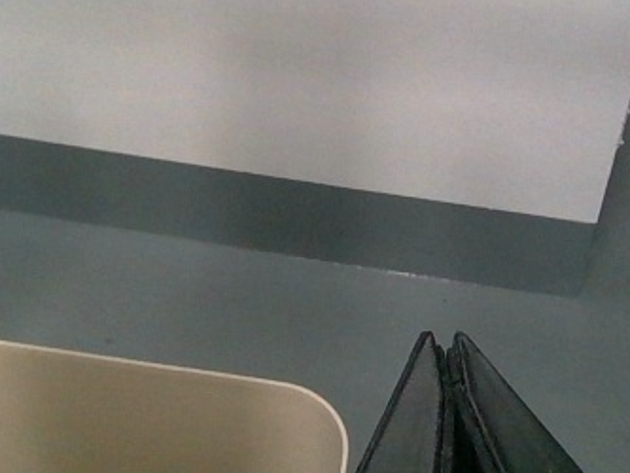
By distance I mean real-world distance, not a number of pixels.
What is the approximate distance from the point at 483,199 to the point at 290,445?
456mm

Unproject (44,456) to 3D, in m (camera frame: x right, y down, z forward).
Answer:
(-0.208, 0.169, 0.607)

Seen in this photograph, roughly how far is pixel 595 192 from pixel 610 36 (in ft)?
0.643

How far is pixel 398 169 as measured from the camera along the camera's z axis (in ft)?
2.927

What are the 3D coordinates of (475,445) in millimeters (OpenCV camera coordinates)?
(17, 22, 80)

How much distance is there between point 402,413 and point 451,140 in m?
0.797

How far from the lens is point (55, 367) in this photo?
1.797ft

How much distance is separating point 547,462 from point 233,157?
86.9 centimetres

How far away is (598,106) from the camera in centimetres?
79.9

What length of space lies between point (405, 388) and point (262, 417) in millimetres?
474

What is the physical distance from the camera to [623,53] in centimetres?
75.8

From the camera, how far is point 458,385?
8.6cm

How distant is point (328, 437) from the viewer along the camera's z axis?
0.515 m

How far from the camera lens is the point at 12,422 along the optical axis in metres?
0.589

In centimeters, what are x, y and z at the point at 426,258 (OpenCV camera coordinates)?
(14.4, 2.7, 96.6)

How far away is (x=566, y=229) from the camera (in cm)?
90.5

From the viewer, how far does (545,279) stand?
95.3cm
